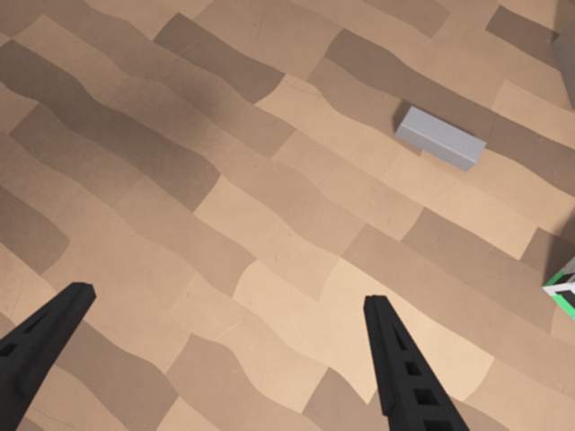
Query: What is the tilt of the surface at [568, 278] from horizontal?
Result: 90°
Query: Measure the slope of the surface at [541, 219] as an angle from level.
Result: 0°
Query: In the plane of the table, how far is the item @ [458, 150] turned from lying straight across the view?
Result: 31°
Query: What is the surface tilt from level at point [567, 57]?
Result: 90°
